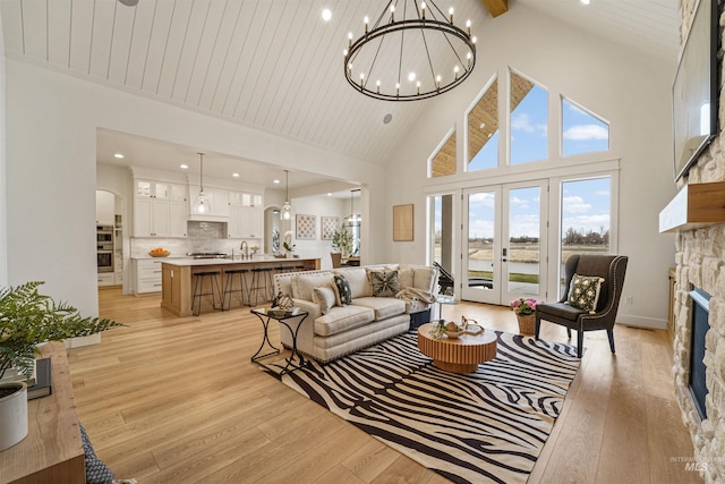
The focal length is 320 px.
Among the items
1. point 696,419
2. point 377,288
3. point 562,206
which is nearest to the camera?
point 696,419

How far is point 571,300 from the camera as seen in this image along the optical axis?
12.7 feet

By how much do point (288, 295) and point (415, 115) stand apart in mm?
5331

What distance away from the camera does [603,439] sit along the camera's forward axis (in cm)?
211

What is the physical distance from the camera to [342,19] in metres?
4.63

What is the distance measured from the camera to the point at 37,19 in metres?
3.26

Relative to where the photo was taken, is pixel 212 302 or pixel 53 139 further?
pixel 212 302

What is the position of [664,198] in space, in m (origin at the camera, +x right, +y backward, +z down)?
(4.31, -4.56, -0.61)

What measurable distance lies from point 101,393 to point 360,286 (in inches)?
112

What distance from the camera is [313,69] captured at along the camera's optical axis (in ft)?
16.6

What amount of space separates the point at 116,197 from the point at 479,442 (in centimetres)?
1005

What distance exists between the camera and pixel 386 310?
3.90 meters

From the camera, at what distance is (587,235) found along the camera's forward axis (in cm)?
529

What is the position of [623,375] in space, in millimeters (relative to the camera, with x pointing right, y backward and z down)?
(2487, -3045, 1273)

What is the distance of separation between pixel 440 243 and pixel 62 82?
6.58m

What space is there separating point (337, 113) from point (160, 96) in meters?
2.87

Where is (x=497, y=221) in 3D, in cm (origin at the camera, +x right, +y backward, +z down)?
(262, -618, -39)

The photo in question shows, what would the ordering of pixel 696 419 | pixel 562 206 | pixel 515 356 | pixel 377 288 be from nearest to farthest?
pixel 696 419 → pixel 515 356 → pixel 377 288 → pixel 562 206

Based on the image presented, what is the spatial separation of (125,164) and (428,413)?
846 cm

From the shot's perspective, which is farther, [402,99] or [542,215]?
[542,215]

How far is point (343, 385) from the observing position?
111 inches

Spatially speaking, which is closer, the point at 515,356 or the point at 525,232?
the point at 515,356

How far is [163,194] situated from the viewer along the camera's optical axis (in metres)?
7.91
